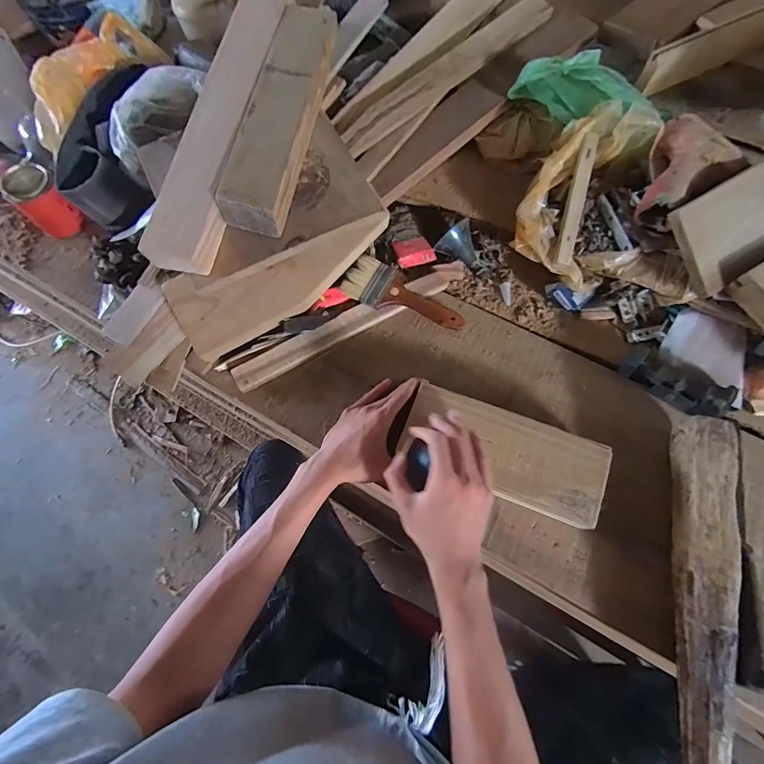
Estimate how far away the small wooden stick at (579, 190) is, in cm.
53.6
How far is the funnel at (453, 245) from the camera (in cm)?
58.5
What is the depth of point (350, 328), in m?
0.54
